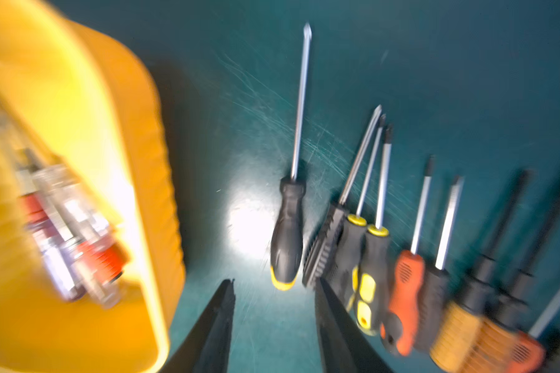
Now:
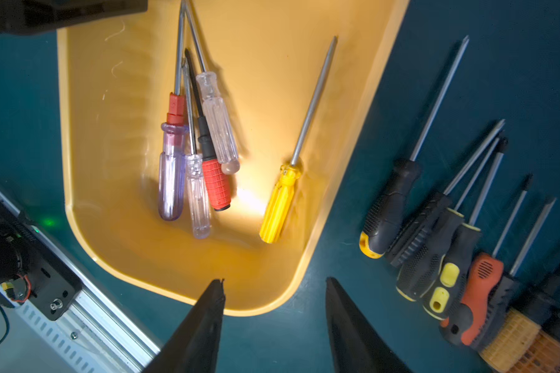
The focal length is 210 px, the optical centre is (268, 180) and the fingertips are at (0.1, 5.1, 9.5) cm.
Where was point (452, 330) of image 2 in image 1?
[389, 340]
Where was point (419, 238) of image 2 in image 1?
[324, 258]
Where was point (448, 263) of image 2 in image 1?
[364, 274]
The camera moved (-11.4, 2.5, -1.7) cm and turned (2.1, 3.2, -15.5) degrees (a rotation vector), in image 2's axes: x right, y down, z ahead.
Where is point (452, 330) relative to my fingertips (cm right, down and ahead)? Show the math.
Match in image 1: (389, 340)
Lens distortion: small
With the camera's turn undone = (389, 340) rotated by (-2.1, -3.2, 15.5) degrees = (330, 374)
Disparity in x = 330 − 452 = -122 px
Pixels from centre = 330 − 268 = 62 px
Depth = (focal length × move right − pixels from centre × move ahead) ÷ disparity = (210 × (-11.4) − 62 × (-1.7)) ÷ (-122) = (-2394 − (-105.4)) ÷ (-122) = -2288.6 ÷ (-122) = 18.8 cm
Right of the camera ≈ 16.6 cm
Down from the camera ≈ 12.6 cm
From the fingertips = (right, down, depth) − fingertips = (16.6, 12.6, 18.8) − (0.1, 5.1, 9.5) = (16.5, 7.5, 9.3) cm
Between the fingers? no
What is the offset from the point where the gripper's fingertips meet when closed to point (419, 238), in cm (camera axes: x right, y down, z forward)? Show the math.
Match in image 1: (324, 258)
Lens distortion: small
With the camera's turn undone = (324, 258) rotated by (-2.1, -3.2, 15.5) degrees = (289, 277)
Disparity in x = 289 − 419 = -130 px
Pixels from centre = 289 − 268 = 21 px
Depth = (focal length × move right − pixels from centre × move ahead) ÷ disparity = (210 × (-11.4) − 21 × (-1.7)) ÷ (-130) = (-2394 − (-35.7)) ÷ (-130) = -2358.3 ÷ (-130) = 18.1 cm
Right of the camera ≈ 13.1 cm
Down from the camera ≈ 4.7 cm
From the fingertips = (right, down, depth) − fingertips = (13.1, 4.7, 18.1) − (0.1, 5.1, 9.5) = (13.0, -0.4, 8.6) cm
Between the fingers? no
